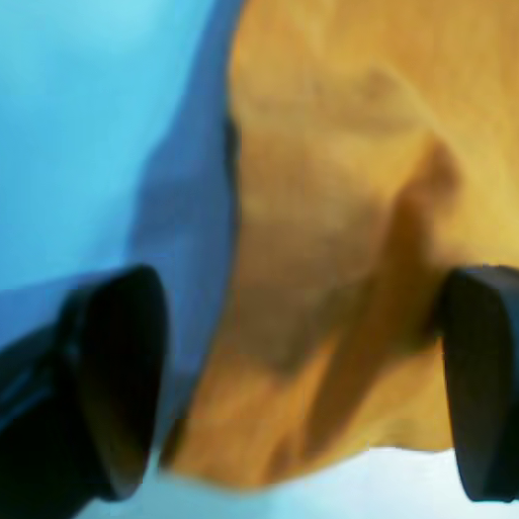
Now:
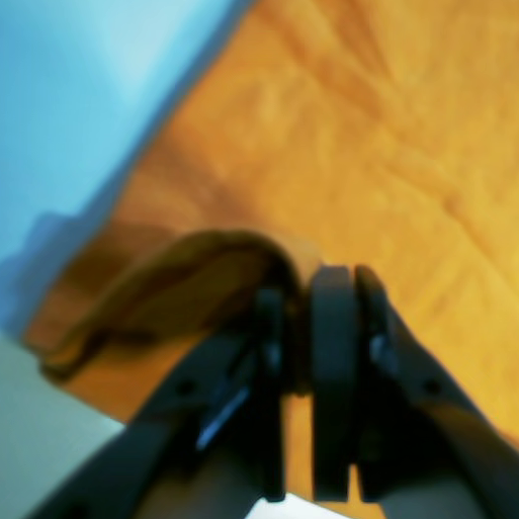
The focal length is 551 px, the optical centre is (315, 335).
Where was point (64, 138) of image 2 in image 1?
[106, 82]
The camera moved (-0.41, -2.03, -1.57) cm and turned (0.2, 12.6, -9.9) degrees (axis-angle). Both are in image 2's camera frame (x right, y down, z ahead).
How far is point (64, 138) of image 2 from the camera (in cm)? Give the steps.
Same point in image 1: (106, 82)
Lens distortion: small
Without the rotation = (106, 82) rotated by (-0.2, -12.6, 9.9) degrees = (8, 10)
Shift in y = 10 - 138 = -128 px
Pixels from centre = 10 - 335 = -325 px
Depth = (focal length · move down - pixels from centre · move ahead) / shift = (551 · (-2.03) - (-325) · (-1.57)) / (-128) = (-1118.53 - 510.25) / (-128) = -1628.78 / (-128) = 12.7 cm
